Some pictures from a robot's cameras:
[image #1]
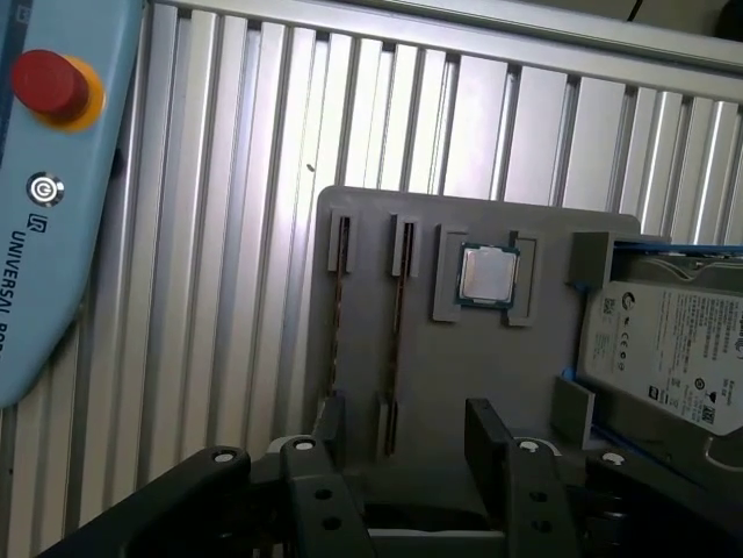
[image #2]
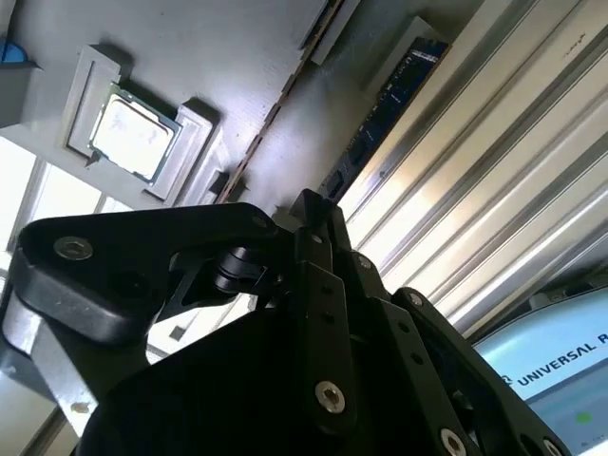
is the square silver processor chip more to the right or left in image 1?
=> Right.
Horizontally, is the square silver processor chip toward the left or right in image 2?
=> Left.
